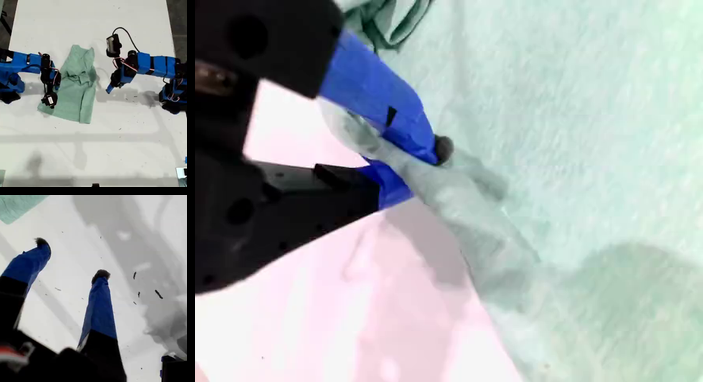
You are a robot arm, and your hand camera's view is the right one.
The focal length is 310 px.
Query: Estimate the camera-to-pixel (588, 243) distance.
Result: 11.4 cm
